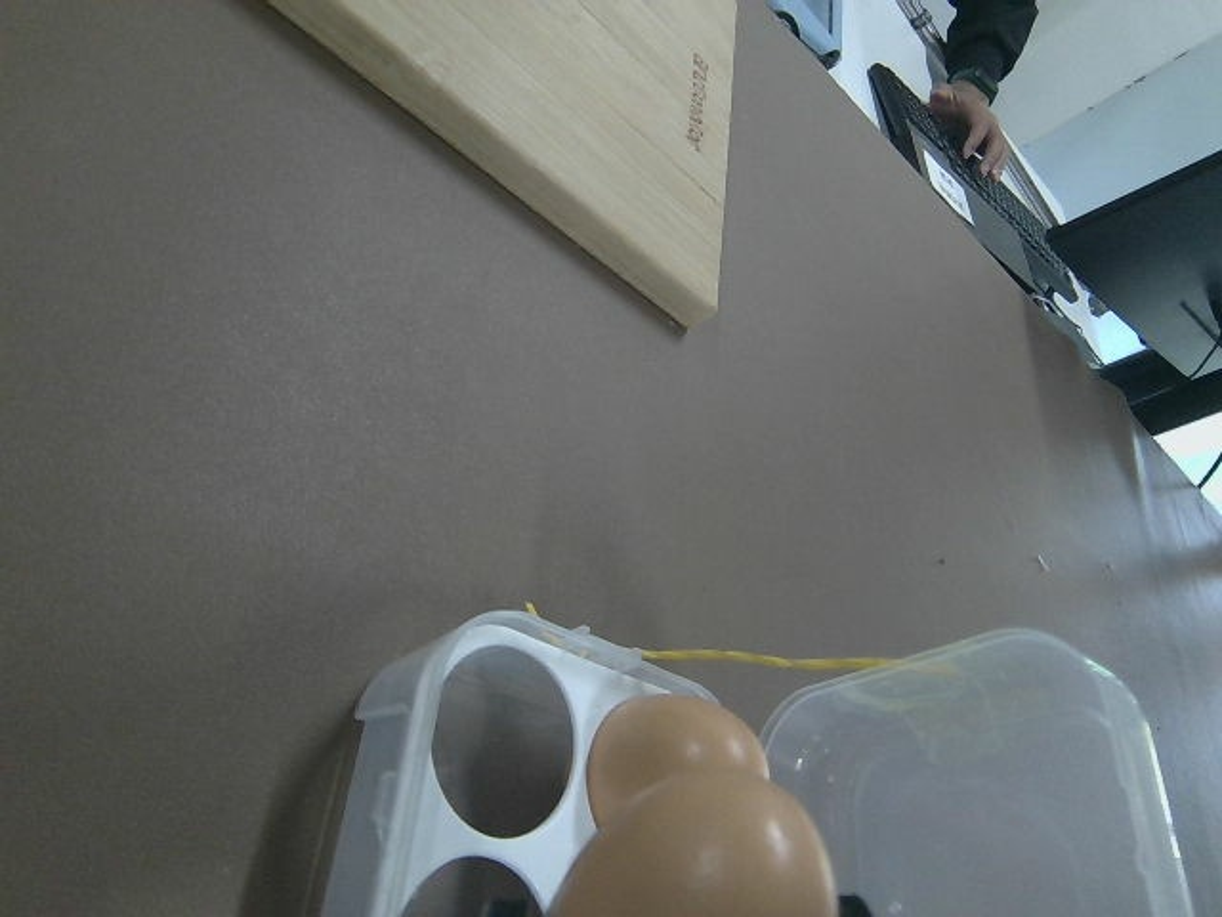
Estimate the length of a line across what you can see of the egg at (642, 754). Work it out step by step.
Physical size ~ 4.0 cm
Opposite edges: (587, 771), (744, 724)
Size in the image = sqrt((744 - 587)**2 + (771 - 724)**2) = 164 px
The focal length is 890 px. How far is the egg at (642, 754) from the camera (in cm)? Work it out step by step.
Distance from the camera = focal length * physical size / size in the image = 890 * 4.0 / 164 = 21.7 cm
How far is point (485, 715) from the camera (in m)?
0.239
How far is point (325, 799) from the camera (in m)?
0.202
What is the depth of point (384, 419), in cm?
25.1
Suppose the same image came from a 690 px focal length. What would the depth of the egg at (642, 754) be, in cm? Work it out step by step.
Distance from the camera = focal length * physical size / size in the image = 690 * 4.0 / 164 = 16.8 cm
